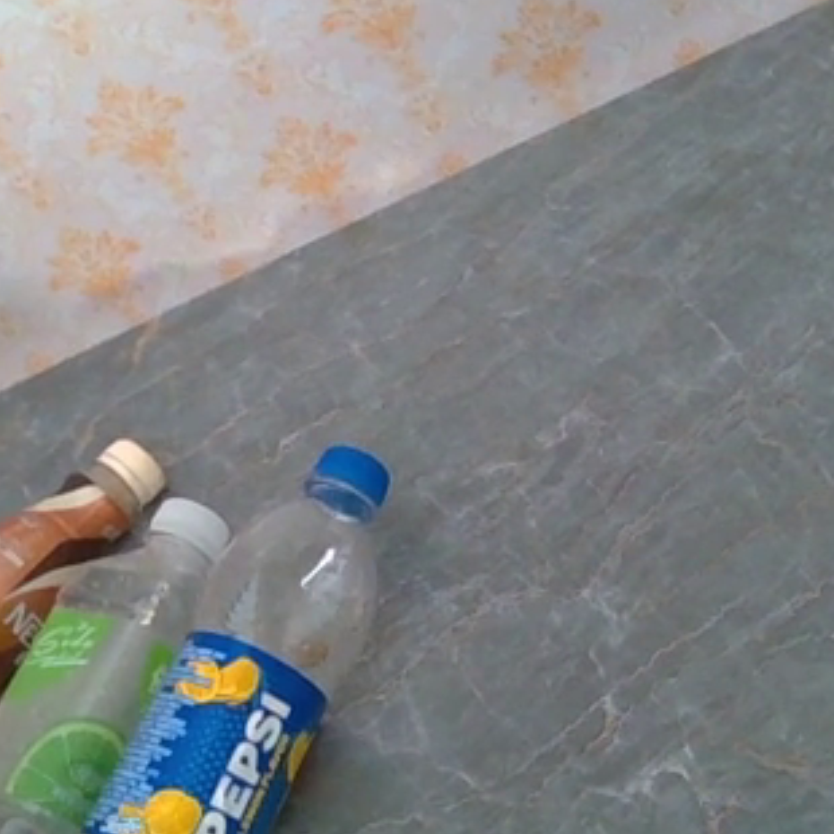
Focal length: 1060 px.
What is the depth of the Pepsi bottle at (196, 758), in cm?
35.6
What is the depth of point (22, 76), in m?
0.535
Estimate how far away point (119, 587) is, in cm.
40.6
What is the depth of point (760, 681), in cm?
33.5
